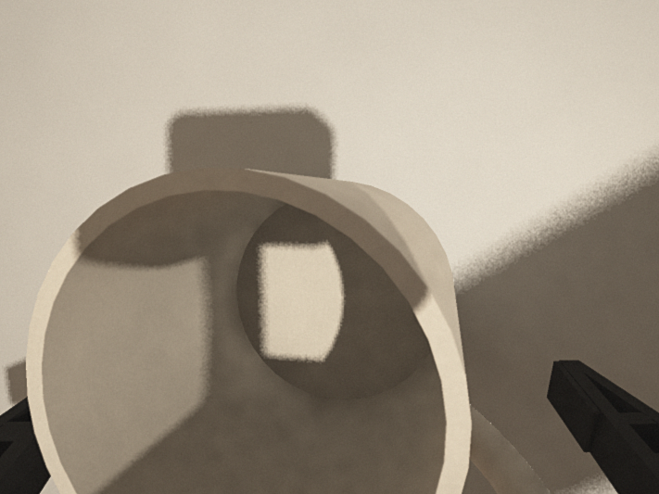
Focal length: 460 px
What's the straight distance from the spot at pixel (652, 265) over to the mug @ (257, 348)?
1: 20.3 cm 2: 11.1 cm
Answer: 2
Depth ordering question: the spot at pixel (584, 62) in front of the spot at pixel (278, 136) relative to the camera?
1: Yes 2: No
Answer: 1
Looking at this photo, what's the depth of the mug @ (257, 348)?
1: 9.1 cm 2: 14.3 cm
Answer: 2
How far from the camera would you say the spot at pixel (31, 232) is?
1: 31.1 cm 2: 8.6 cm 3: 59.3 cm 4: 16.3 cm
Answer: 4
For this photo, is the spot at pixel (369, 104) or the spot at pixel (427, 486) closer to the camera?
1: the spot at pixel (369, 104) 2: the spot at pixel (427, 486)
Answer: 2
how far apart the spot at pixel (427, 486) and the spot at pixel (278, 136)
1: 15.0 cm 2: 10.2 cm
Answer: 2
